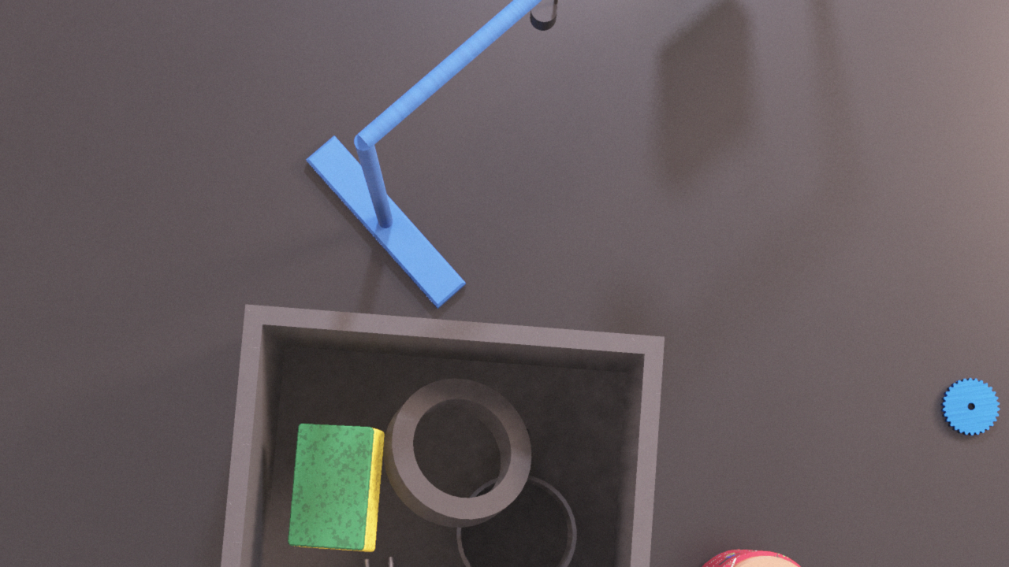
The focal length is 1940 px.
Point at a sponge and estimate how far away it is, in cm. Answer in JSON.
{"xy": [336, 487], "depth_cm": 140.7}
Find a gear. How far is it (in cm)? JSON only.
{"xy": [979, 403], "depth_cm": 154.6}
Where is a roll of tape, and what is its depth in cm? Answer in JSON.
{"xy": [494, 419], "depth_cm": 145.0}
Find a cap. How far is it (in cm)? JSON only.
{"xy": [544, 15], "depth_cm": 132.0}
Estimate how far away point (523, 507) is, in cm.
153.0
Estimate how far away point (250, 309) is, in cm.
138.2
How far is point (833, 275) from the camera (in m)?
1.565
